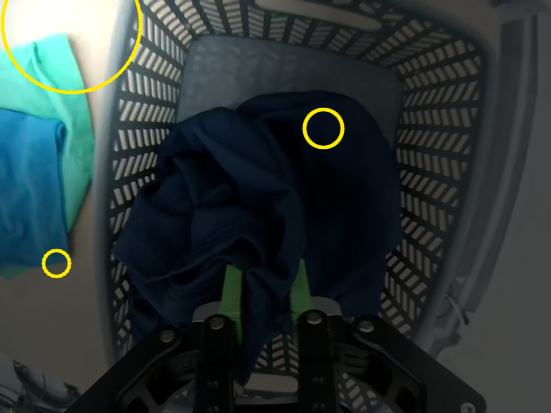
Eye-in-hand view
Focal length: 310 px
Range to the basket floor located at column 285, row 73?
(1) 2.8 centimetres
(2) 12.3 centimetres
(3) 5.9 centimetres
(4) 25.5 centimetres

4

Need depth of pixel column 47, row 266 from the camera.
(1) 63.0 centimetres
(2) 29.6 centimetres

2

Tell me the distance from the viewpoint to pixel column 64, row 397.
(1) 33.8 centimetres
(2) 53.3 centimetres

2

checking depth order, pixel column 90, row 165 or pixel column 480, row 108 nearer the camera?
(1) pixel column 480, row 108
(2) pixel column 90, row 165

1

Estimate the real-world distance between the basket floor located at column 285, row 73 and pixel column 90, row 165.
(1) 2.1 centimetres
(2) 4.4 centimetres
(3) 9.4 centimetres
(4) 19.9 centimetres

4

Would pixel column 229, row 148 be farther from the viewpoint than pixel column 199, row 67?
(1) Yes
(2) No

2

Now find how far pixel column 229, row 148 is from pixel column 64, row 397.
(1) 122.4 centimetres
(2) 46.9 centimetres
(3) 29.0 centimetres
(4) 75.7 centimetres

4

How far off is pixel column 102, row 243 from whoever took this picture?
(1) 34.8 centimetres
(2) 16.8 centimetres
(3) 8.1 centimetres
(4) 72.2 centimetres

2

